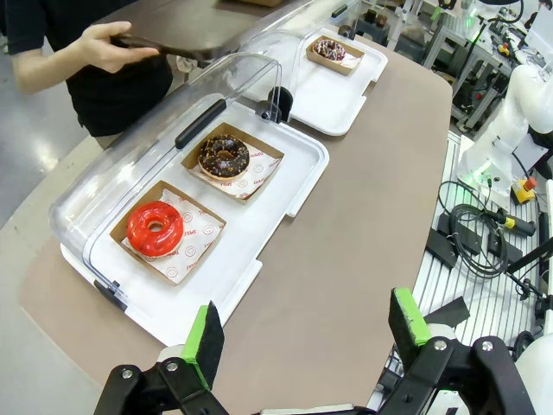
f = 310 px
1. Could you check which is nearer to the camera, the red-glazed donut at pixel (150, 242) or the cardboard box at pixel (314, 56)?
red-glazed donut
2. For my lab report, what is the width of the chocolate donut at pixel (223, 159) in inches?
3.5
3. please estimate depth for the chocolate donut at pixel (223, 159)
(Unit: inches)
21.5
